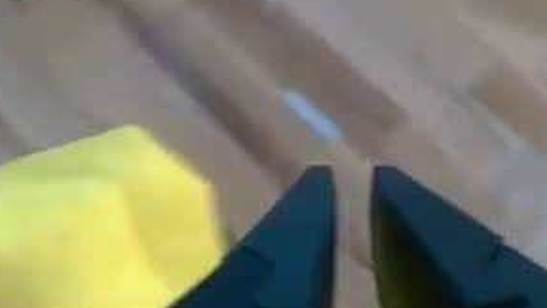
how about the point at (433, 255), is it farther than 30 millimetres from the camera Yes
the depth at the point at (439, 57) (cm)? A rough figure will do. Roughly 40 centimetres
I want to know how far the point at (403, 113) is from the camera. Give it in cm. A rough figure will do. Roughly 39 centimetres
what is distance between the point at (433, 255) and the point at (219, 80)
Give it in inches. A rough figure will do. Roughly 13 inches
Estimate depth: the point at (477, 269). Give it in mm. Roughly 69 millimetres
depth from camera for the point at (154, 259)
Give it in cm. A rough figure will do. Roughly 30 centimetres
